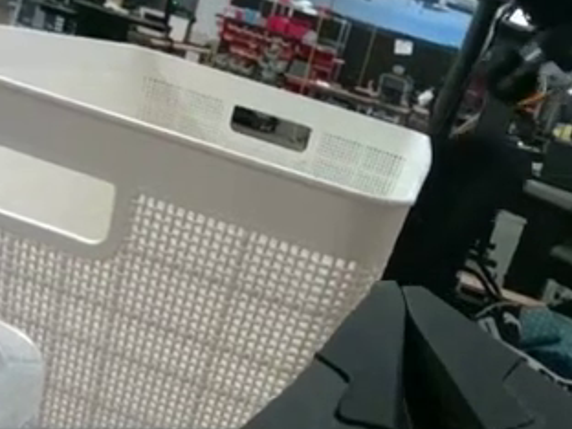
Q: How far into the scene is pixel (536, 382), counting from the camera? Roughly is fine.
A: 7 centimetres
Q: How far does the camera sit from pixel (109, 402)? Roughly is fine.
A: 25 centimetres
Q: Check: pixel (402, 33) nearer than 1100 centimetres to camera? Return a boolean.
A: true
